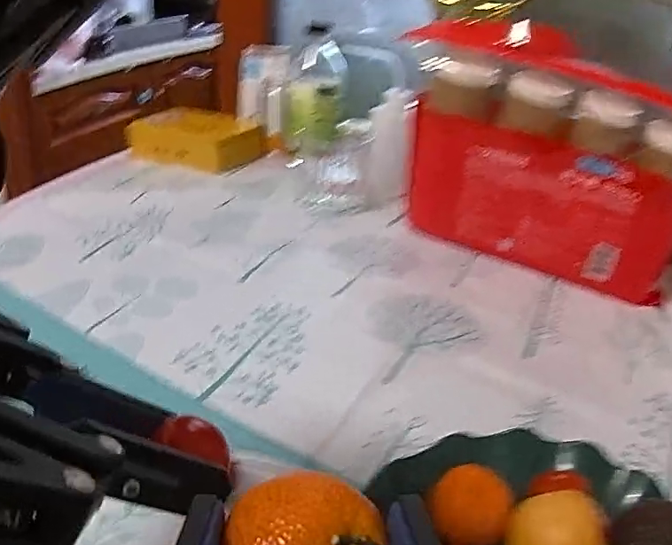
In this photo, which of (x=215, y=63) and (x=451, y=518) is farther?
(x=215, y=63)

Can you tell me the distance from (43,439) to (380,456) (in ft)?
0.829

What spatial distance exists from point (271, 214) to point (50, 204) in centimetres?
28.5

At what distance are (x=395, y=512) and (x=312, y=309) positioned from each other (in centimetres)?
34.2

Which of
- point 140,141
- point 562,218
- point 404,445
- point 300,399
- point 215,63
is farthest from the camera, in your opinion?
point 215,63

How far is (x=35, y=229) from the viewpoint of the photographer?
1.817ft

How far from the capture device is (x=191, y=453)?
158 mm

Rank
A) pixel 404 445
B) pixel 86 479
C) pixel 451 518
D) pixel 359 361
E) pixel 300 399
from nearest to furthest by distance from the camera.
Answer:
pixel 86 479
pixel 451 518
pixel 404 445
pixel 300 399
pixel 359 361

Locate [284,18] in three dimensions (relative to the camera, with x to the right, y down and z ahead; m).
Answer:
(-0.075, -0.403, 0.782)

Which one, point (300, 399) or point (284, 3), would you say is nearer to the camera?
point (300, 399)

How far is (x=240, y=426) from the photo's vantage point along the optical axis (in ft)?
1.089

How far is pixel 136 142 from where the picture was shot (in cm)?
75.0

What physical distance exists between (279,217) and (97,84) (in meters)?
1.229

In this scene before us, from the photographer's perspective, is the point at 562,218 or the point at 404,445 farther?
the point at 562,218

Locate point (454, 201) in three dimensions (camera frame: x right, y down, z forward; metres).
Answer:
(0.119, -0.074, 0.536)

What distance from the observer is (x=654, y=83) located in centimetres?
57.2

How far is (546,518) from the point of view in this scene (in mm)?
229

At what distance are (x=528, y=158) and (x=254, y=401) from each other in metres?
0.328

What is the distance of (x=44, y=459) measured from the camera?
89 millimetres

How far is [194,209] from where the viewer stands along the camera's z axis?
1.970 ft

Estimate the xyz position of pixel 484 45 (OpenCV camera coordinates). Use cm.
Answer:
(13.8, -21.5, 46.2)

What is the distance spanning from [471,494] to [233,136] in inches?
22.50

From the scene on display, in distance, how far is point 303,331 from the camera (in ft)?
1.378
